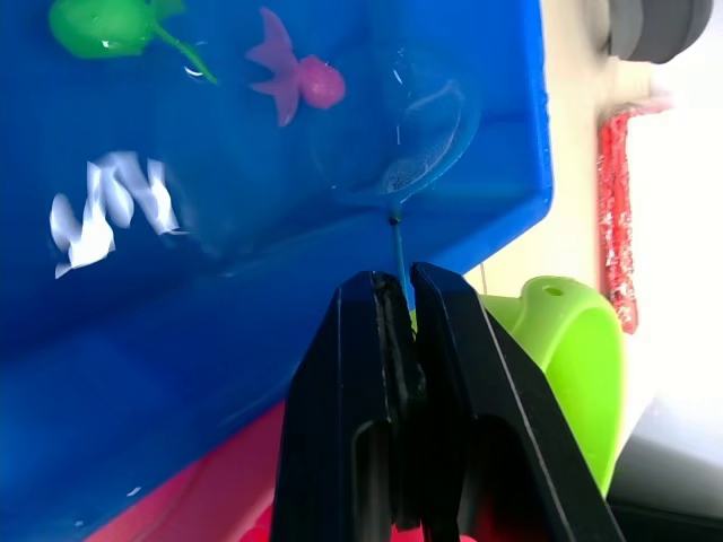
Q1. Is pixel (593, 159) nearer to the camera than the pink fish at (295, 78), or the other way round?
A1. The pink fish at (295, 78) is nearer.

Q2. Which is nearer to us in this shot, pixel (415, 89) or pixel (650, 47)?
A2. Going with pixel (415, 89).

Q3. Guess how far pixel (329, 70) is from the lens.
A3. Estimated at 16.6 cm.

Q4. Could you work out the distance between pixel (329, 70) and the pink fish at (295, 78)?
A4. It comes to 1.5 cm.

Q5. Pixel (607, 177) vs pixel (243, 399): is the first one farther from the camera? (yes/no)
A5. yes

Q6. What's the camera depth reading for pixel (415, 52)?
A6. Maybe 17.8 cm.

